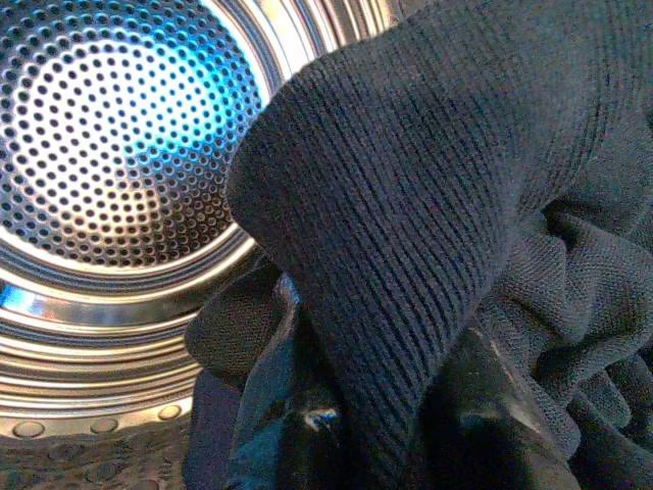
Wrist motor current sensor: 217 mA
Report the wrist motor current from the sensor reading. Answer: The wrist motor current is 217 mA.
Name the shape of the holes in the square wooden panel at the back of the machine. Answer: Round holes; the panel is circular metal.
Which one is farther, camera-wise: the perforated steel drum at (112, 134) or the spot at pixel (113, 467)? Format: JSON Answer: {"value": "perforated steel drum at (112, 134)"}
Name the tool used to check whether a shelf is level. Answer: A spirit level
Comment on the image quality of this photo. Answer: The photo looks grainy, with noticeable colour noise and bright reflections.
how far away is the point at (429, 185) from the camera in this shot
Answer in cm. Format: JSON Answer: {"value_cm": 5.9}
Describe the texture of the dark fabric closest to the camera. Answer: Ribbed knit with parallel ridges
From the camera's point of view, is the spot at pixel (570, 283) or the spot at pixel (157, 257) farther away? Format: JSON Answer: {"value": "spot at pixel (157, 257)"}
